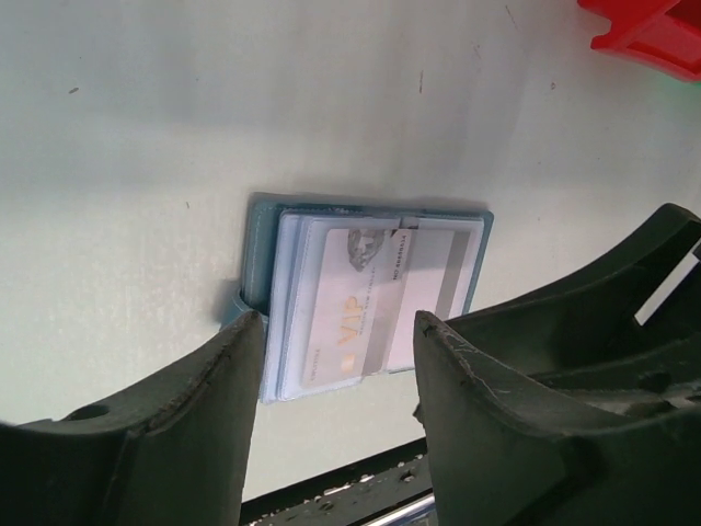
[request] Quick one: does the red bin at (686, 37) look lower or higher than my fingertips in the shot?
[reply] higher
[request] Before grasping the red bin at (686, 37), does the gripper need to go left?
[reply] no
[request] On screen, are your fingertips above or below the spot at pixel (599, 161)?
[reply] below
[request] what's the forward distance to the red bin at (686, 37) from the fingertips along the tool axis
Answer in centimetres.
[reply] roughly 18.5 cm
